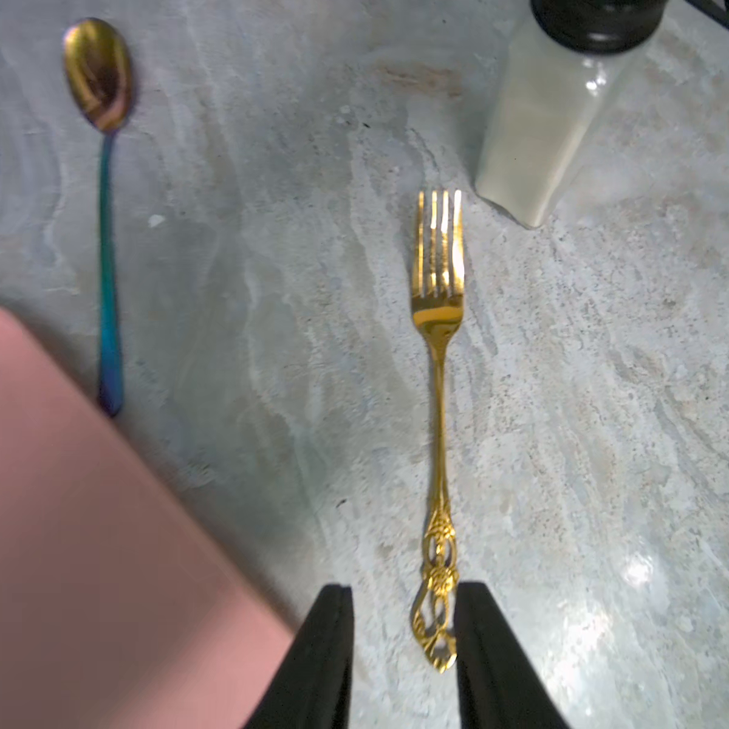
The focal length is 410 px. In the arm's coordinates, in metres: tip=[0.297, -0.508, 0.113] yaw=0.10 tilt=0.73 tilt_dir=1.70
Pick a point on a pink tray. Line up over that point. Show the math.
Pink tray: pixel (36, 596)
Where the gripper would land: (411, 539)
Gap right in the picture ≈ -0.174 m
Gap up in the picture ≈ -0.023 m
Picture right, in the arm's axes = (cos(yaw), sin(yaw)) = (cos(0.10), sin(0.10)) = (0.995, 0.100)
Picture up, in the arm's axes = (-sin(yaw), cos(yaw)) = (-0.100, 0.995)
Move = gap right × picture right + gap up × picture up = -0.174 × (0.995, 0.100) + (-0.023) × (-0.100, 0.995) = (-0.171, -0.040) m
Goal = tip + move = (0.297, -0.508) + (-0.171, -0.040) = (0.126, -0.548) m
Distance to move = √((-0.171)² + (-0.040)²) = 0.176 m
Already lined up (within 0.02 m)? 0.176 ≥ 0.02, so no
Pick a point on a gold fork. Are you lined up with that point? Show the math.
Gold fork: pixel (437, 292)
Where the gripper would land: (411, 539)
Gap right in the picture ≈ 0.014 m
Gap up in the picture ≈ 0.114 m
Picture right, in the arm's axes = (cos(yaw), sin(yaw)) = (cos(0.10), sin(0.10)) = (0.995, 0.100)
Picture up, in the arm's axes = (-sin(yaw), cos(yaw)) = (-0.100, 0.995)
Move = gap right × picture right + gap up × picture up = 0.014 × (0.995, 0.100) + 0.114 × (-0.100, 0.995) = (0.003, 0.115) m
Goal = tip + move = (0.297, -0.508) + (0.003, 0.115) = (0.300, -0.393) m
Distance to move = √(0.003² + 0.115²) = 0.115 m
Lined up (within 0.02 m)? 0.115 ≥ 0.02, so no
